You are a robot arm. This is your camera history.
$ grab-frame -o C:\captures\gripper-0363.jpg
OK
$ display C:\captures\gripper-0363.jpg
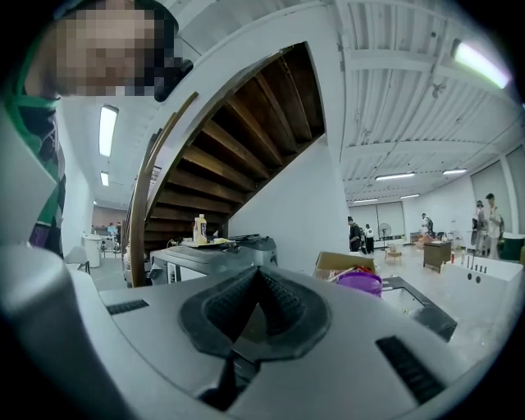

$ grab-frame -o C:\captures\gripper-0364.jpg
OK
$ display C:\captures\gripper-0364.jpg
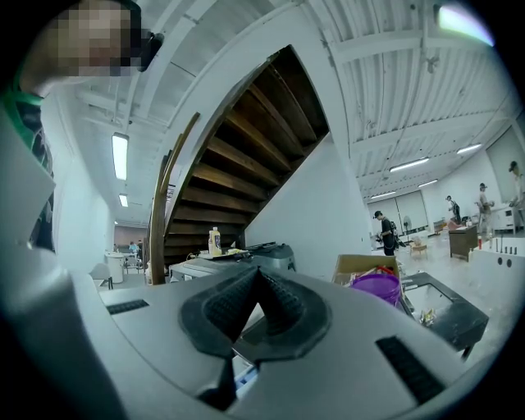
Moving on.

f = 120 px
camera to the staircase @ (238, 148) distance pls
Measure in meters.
about 1.19 meters
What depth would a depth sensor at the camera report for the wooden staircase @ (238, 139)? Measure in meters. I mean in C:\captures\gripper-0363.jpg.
about 1.17 meters
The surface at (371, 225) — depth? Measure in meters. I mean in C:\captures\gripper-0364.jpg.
about 4.83 meters
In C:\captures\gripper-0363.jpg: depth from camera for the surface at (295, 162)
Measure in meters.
about 1.74 meters
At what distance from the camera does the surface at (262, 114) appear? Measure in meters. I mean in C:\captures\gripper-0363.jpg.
about 1.02 meters
